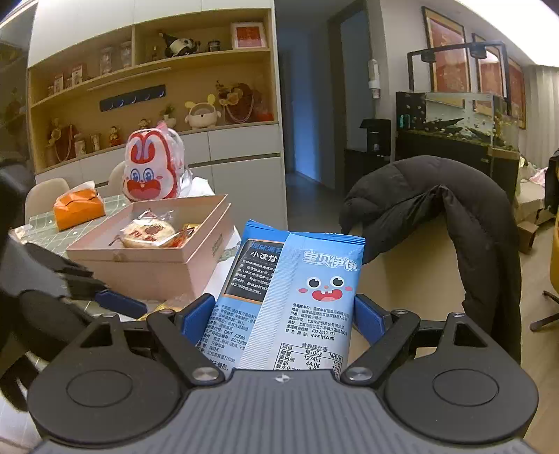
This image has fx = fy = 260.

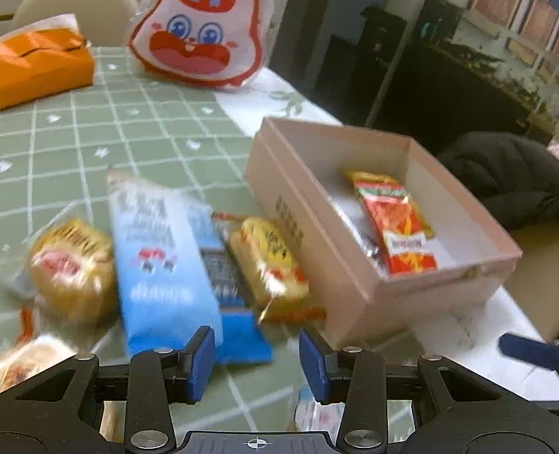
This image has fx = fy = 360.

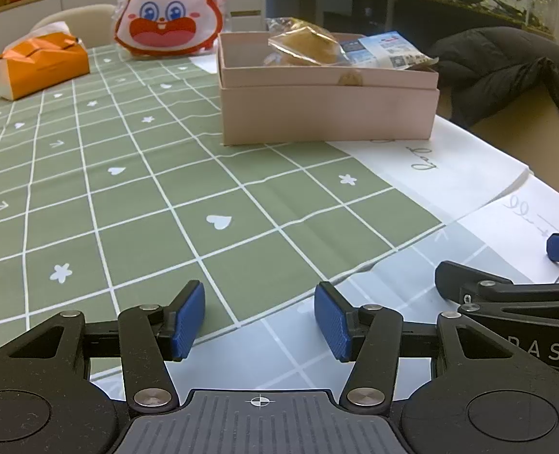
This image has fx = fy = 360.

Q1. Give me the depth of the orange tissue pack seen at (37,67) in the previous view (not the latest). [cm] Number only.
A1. 34.3

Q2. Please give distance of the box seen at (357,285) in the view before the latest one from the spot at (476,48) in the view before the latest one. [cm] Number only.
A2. 227.2

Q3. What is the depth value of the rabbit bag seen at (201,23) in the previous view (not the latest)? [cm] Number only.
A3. 45.4

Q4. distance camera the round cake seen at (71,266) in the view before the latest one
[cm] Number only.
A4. 18.0

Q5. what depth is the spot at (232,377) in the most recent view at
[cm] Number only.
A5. 13.9

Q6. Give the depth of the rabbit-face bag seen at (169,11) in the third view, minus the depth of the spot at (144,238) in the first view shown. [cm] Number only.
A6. 20.3

